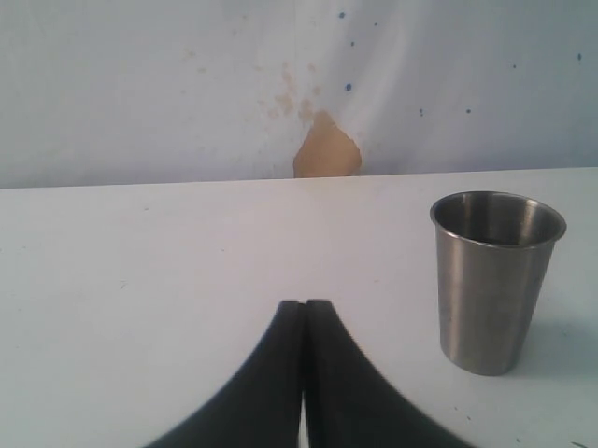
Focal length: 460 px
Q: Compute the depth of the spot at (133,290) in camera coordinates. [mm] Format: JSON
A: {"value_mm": 487}
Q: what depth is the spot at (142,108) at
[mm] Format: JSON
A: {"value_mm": 740}
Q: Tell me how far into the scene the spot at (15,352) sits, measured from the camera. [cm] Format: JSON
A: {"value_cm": 41.1}
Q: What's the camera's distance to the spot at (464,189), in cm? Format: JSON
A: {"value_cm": 67.7}
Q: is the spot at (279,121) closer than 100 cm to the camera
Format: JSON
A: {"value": true}
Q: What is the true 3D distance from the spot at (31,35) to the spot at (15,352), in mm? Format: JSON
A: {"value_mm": 501}
